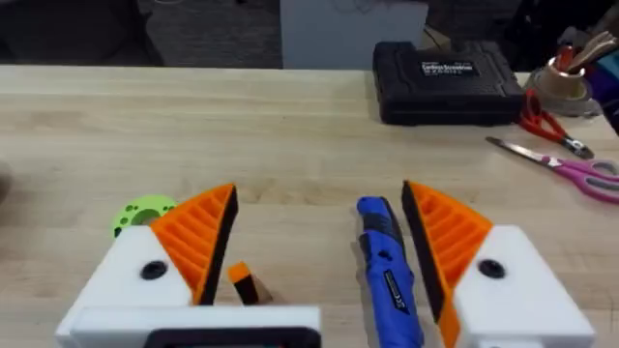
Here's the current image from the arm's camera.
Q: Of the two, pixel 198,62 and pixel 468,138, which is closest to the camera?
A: pixel 468,138
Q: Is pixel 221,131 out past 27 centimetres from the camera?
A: yes
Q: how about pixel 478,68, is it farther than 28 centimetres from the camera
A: yes
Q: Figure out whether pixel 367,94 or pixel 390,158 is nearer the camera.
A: pixel 390,158
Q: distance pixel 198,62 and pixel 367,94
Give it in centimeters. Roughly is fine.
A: about 181 centimetres
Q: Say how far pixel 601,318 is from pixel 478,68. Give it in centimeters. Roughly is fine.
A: about 40 centimetres
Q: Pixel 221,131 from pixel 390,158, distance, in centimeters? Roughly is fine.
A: about 28 centimetres
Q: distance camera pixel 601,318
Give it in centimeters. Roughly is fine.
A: about 41 centimetres
